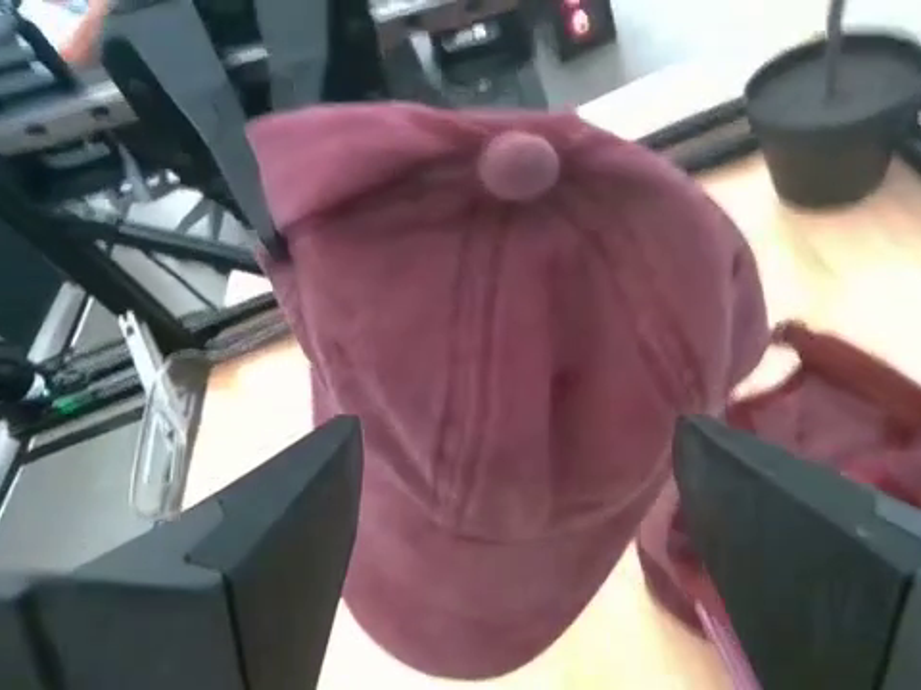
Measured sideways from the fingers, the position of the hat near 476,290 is 0.6 centimetres left.
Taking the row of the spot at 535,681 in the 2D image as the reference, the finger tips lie above it.
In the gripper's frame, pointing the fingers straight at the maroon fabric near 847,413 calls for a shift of 25.1 centimetres right and 13.2 centimetres down.
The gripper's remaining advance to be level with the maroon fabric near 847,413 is 27.6 centimetres.
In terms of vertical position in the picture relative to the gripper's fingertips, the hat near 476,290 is further up.
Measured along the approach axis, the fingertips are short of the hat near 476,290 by 4.2 centimetres.
